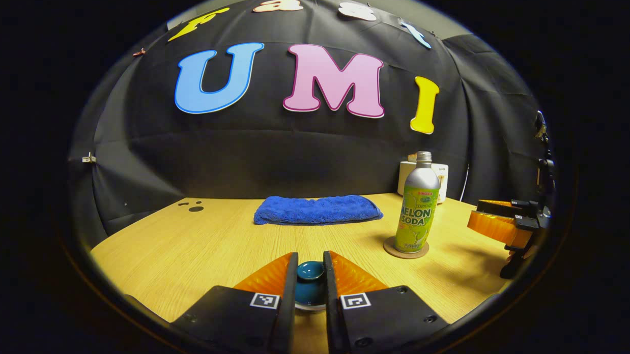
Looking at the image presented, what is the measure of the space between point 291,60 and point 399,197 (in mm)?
684

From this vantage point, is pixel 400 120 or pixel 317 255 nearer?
pixel 317 255

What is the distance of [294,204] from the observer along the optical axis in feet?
1.421

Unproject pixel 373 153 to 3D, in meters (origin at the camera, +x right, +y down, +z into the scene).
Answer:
(0.207, -0.094, 0.548)

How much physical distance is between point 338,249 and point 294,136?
1.265 ft

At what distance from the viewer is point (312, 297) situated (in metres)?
0.088

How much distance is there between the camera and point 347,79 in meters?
0.456

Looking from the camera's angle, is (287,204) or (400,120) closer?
(287,204)

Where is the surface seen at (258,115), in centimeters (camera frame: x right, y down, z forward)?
(-17.4, -21.8, 44.9)

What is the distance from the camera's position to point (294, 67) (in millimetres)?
424

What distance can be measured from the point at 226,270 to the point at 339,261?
0.564 feet

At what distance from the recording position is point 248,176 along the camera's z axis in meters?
0.509

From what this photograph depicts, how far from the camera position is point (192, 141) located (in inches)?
16.83

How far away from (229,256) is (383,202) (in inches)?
18.87

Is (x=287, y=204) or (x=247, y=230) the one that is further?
(x=287, y=204)

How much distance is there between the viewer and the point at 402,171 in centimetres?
57.7

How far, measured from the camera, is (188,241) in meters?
0.225

